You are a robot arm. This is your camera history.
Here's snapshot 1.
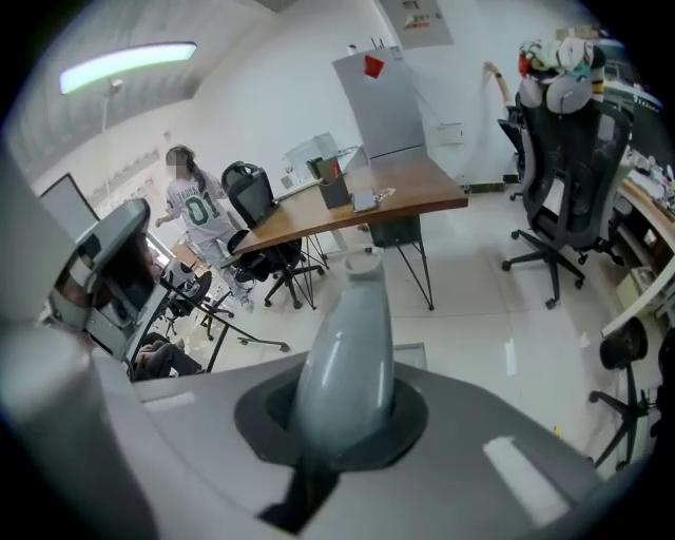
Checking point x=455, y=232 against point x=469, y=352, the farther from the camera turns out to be point x=455, y=232.
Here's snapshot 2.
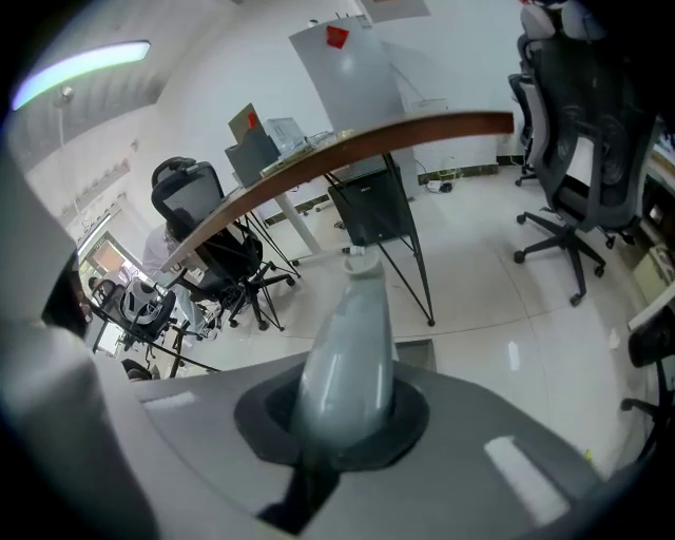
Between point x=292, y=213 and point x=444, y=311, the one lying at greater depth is point x=292, y=213.
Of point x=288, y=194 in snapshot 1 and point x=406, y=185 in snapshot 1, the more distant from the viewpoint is point x=288, y=194 in snapshot 1.
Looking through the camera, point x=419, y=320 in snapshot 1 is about 895 mm away.
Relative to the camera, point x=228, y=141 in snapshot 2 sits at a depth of 1359 mm.
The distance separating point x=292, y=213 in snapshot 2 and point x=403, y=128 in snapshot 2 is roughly 984 mm.
